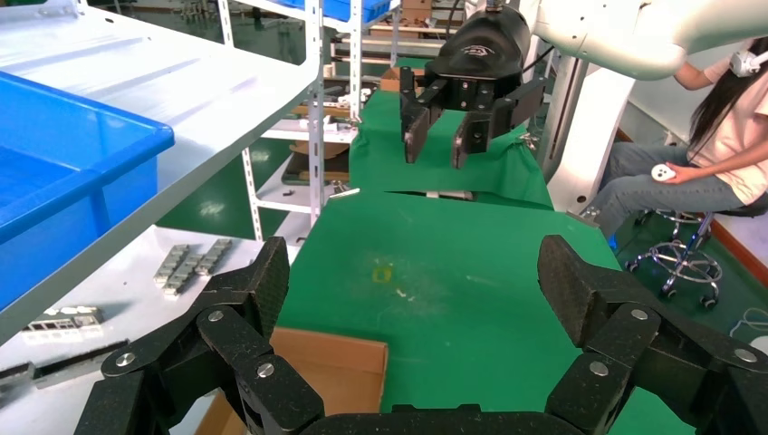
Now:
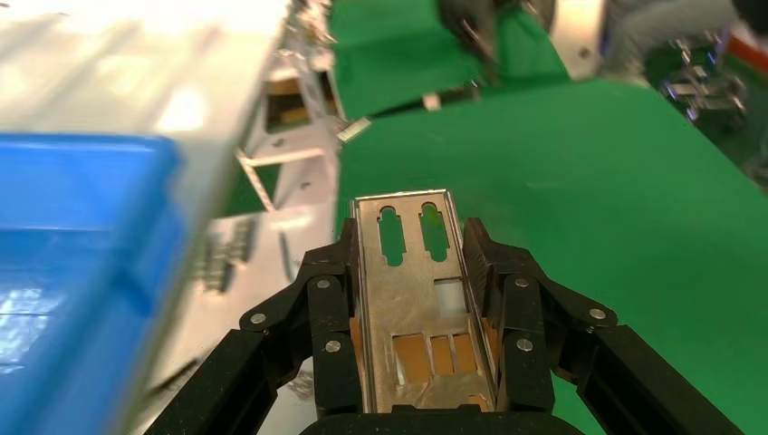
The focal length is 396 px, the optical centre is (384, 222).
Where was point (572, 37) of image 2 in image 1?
[571, 182]
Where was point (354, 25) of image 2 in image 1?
[380, 115]
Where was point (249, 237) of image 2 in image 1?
[223, 255]
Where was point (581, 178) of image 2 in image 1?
[514, 283]
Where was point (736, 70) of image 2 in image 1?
[717, 255]
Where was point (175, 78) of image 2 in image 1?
[204, 102]
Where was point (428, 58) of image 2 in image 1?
[435, 159]
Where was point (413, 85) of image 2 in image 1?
[418, 179]
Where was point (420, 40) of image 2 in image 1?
[432, 143]
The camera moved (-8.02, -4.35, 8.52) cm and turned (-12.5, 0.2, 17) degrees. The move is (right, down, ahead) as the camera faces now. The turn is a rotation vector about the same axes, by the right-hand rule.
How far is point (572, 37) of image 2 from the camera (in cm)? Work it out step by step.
Match in image 1: (571, 182)
Lens distortion: small
Without the rotation = (571, 182) rotated by (12.5, -0.2, -17) degrees = (547, 35)
Shift in x = 547 - 572 = -25 px
Pixels from centre = 547 - 384 = 163 px
Depth = (focal length * move right - pixels from centre * move ahead) / shift = (396 * (-8.02) - 163 * 8.52) / (-25) = (-3175.92 - 1388.76) / (-25) = -4564.68 / (-25) = 182.6 cm
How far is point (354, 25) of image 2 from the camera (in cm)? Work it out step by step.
Match in image 1: (380, 115)
Lens distortion: small
Without the rotation = (380, 115) rotated by (12.5, -0.2, -17) degrees = (331, 23)
Shift in x = 331 - 354 = -23 px
Pixels from centre = 331 - 384 = -53 px
Depth = (focal length * move right - pixels from centre * move ahead) / shift = (396 * (-8.02) - (-53) * 8.52) / (-23) = (-3175.92 - (-451.56)) / (-23) = -2724.36 / (-23) = 118.5 cm
